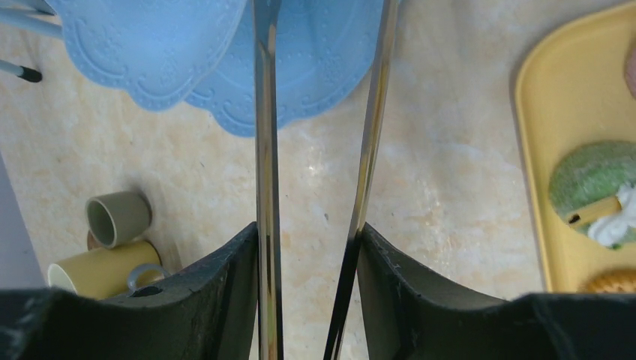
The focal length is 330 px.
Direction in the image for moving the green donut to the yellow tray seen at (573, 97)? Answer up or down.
up

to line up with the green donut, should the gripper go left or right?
right

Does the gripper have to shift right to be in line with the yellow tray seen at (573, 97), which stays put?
yes

